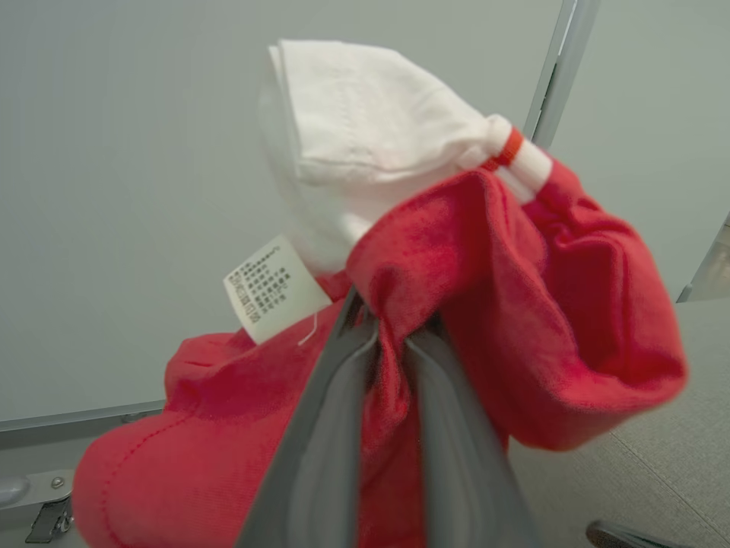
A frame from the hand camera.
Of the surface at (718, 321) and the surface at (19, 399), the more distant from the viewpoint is the surface at (718, 321).
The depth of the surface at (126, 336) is 22 inches.
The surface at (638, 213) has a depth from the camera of 36 inches.
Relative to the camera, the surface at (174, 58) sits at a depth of 17 inches.
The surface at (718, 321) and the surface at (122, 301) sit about 39 inches from each other.
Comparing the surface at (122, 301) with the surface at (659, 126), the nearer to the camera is the surface at (122, 301).
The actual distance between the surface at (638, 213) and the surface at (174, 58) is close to 42 inches.
